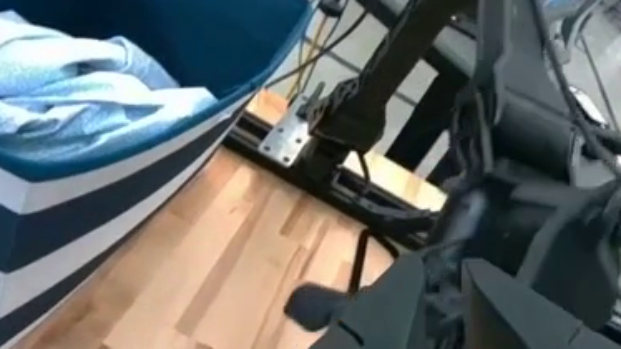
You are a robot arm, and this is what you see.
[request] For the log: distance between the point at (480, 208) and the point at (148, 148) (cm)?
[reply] Around 21 cm.
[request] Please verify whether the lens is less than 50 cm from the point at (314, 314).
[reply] Yes.
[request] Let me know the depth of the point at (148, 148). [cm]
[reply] The camera is 35 cm from the point at (148, 148).
